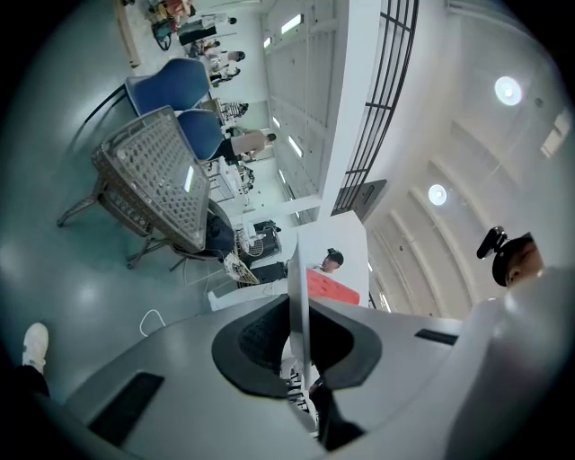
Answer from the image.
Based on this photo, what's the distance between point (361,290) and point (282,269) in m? 2.11 m
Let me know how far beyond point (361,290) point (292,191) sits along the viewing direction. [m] 3.44 m
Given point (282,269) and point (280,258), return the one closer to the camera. point (282,269)
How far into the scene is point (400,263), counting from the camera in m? 4.90 m
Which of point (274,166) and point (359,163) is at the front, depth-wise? point (359,163)
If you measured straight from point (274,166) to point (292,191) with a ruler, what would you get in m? 2.00 m
